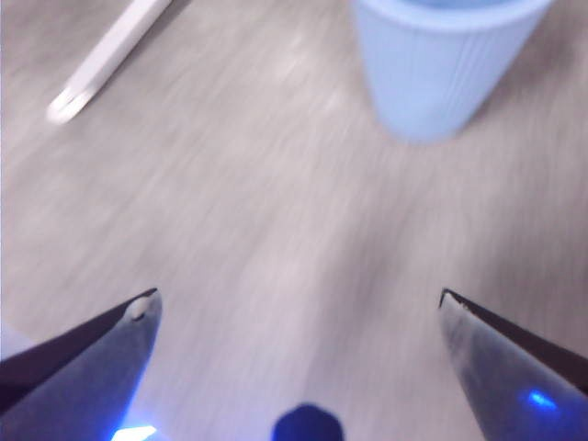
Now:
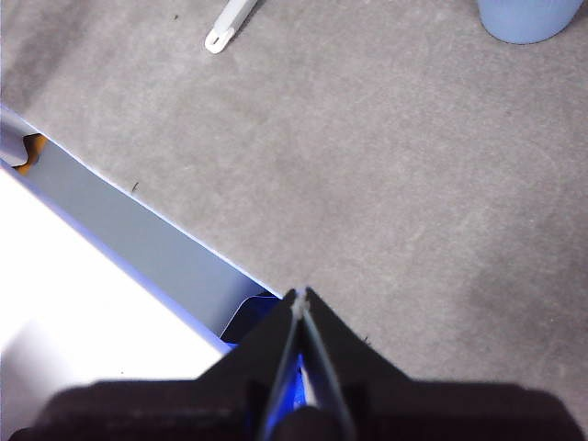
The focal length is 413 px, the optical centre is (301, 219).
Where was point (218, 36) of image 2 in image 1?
[68, 101]
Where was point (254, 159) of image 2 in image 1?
[107, 259]
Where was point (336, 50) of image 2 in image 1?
[216, 129]
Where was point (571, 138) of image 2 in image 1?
[473, 252]
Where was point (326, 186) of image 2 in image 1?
[199, 299]
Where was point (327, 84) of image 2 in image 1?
[204, 169]
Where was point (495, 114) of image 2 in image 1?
[393, 219]
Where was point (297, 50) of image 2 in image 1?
[169, 125]
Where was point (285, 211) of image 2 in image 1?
hidden
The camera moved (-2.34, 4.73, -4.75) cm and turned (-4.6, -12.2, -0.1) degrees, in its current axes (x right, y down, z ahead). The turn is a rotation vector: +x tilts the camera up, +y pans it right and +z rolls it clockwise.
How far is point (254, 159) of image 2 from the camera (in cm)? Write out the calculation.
Same point in image 1: (107, 259)
Lens distortion: small
Corrected for the turn = (107, 259) rotated by (4.6, 12.2, 0.1) degrees = (207, 224)
Parallax in y = 224 - 159 = 65 px
Pixels from centre = 224 - 219 = 5 px
Depth = (focal length × move down - pixels from centre × move ahead) / parallax = (413 × 4.73 - 5 × (-4.75)) / 65 = (1953.49 - (-23.75)) / 65 = 1977.24 / 65 = 30.4 cm
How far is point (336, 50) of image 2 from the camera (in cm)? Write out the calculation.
Same point in image 1: (216, 129)
Lens distortion: small
Corrected for the turn = (216, 129) rotated by (4.6, 12.2, 0.1) degrees = (305, 96)
Parallax in y = 96 - 50 = 46 px
Pixels from centre = 96 - 219 = -123 px
Depth = (focal length × move down - pixels from centre × move ahead) / parallax = (413 × 4.73 - (-123) × (-4.75)) / 46 = (1953.49 - 584.25) / 46 = 1369.24 / 46 = 29.8 cm
